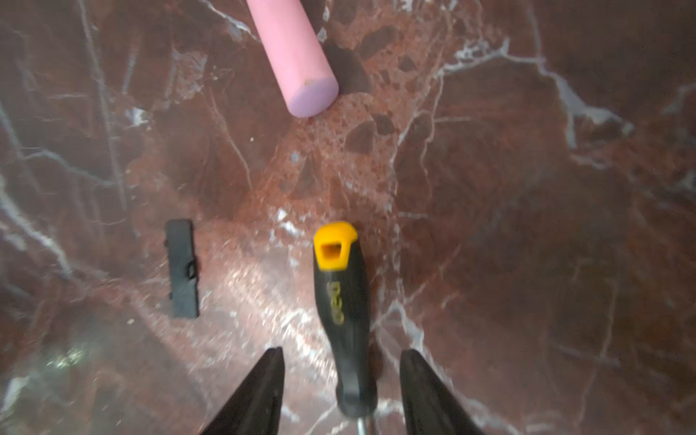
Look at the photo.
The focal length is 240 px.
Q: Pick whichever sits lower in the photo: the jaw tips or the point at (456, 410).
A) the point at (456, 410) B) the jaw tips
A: A
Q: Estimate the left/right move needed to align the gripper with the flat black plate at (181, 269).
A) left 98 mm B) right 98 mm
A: A
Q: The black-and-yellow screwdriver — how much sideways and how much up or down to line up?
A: left 0 mm; up 13 mm
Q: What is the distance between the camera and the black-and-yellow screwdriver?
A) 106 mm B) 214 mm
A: A
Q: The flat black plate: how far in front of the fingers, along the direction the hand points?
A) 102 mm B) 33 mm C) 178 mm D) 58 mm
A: D
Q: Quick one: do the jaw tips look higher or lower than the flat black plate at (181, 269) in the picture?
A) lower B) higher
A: A
